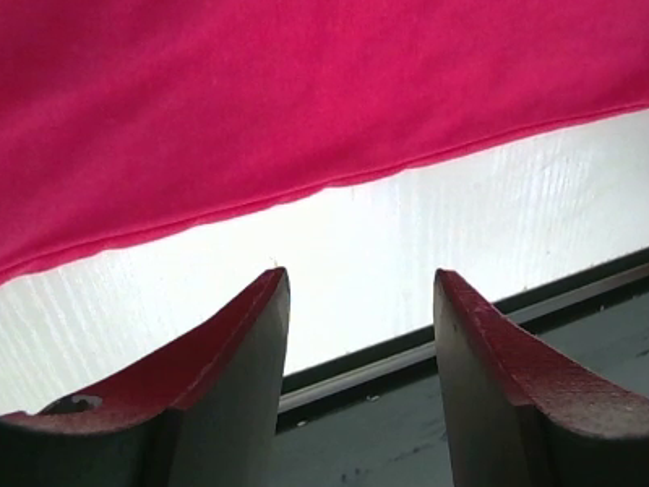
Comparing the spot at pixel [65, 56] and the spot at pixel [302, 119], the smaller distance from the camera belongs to the spot at pixel [65, 56].
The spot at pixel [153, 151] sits 20 cm from the camera.
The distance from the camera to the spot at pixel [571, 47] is 24 cm.
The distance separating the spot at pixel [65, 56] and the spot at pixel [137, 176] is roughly 4 cm.
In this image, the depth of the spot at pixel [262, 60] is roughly 20 cm.
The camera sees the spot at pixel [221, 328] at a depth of 11 cm.
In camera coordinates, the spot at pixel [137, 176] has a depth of 21 cm.
